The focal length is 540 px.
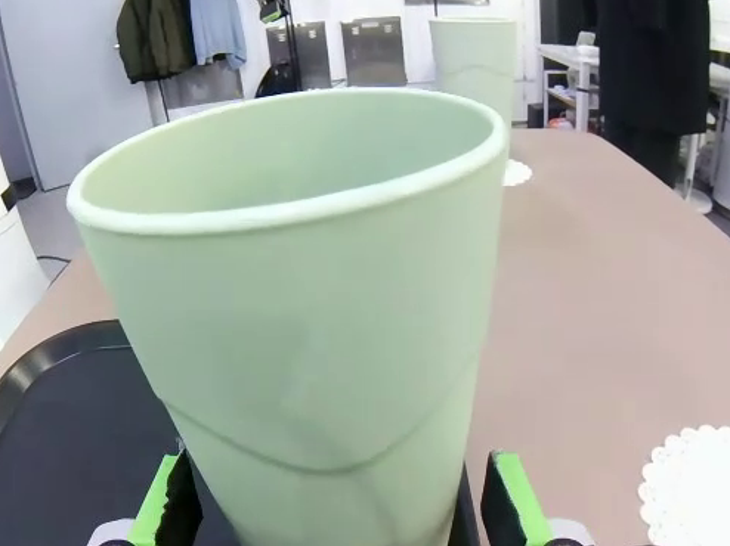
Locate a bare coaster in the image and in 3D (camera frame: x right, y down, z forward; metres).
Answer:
[729,509], at (0.162, 0.098, 0.179)

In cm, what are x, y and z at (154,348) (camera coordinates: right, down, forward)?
(-3.5, 1.2, 8.4)

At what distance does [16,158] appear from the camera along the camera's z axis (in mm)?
3617

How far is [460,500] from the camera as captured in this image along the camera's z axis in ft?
0.63

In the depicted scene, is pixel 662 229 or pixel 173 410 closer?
pixel 173 410

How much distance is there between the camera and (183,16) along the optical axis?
3.21m

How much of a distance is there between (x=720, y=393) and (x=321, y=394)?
0.849 feet

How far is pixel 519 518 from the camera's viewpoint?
0.339 ft

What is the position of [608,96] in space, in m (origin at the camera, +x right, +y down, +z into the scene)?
(0.914, -0.674, 1.806)

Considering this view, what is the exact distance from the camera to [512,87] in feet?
1.63

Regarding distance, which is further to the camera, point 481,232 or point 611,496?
point 611,496

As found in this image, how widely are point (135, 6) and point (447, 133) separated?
3.78 metres

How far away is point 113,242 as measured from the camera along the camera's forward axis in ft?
0.24

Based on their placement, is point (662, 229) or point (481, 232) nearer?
point (481, 232)

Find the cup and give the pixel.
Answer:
[327,378]

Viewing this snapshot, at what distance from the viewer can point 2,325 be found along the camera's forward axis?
0.53m

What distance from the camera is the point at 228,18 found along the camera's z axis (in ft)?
10.55

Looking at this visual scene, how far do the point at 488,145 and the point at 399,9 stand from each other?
3859 millimetres

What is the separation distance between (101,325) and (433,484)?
276 millimetres
